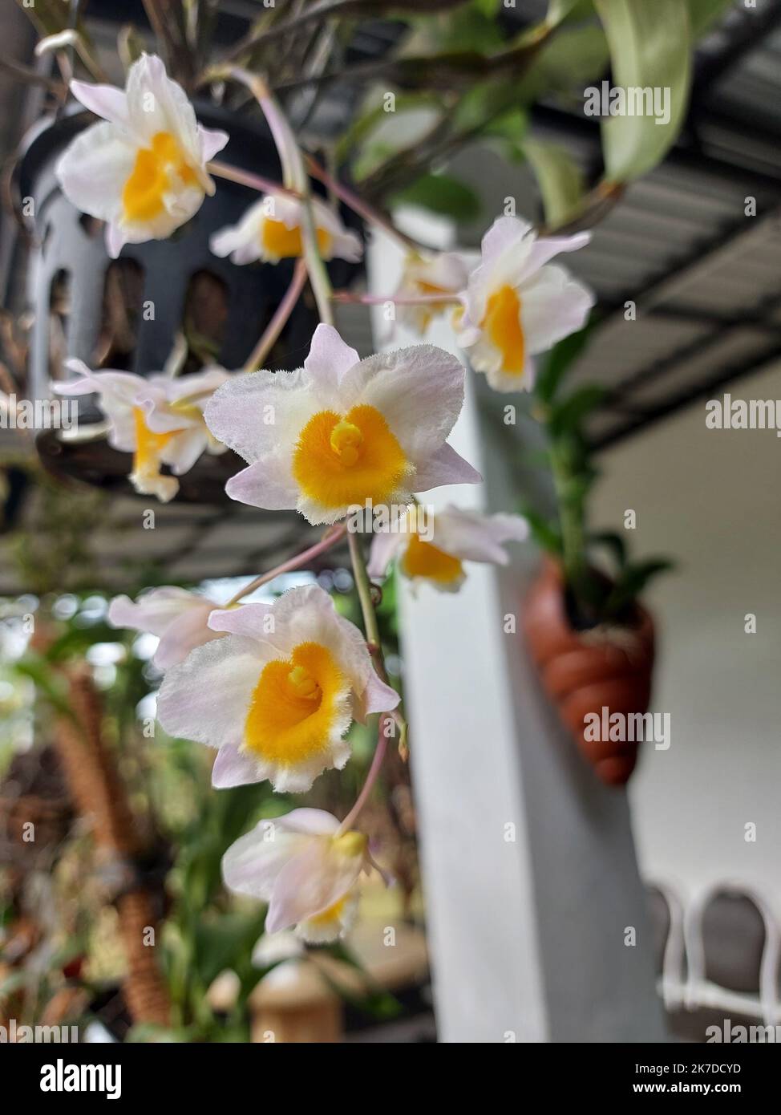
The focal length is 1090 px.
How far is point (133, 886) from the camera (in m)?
0.948
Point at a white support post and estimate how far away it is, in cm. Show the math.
Pixel: (508, 798)
Edge pixels: (391, 241), (564, 1038)
Size in the image = √((564 − 391)² + (1038 − 241)²) = 816 px
Physical size ≈ 72.6 cm
Depth = focal length × physical size ÷ size in the image = 1090 × 72.6 ÷ 816 = 97.0 cm
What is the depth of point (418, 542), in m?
0.472
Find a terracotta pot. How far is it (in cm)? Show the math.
Pixel: (591, 671)
Edge pixels: (546, 559), (633, 768)
Size in the image = √((633 − 546)² + (768 − 559)²) = 226 px
Physical size ≈ 19.2 cm
Depth = focal length × physical size ÷ size in the image = 1090 × 19.2 ÷ 226 = 92.6 cm
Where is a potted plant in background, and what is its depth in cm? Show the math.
Pixel: (580, 586)
Edge pixels: (557, 346), (611, 784)
Size in the image = √((611 − 557)² + (784 − 346)²) = 441 px
Physical size ≈ 38.9 cm
Depth = focal length × physical size ÷ size in the image = 1090 × 38.9 ÷ 441 = 96.1 cm
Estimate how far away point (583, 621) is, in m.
0.952
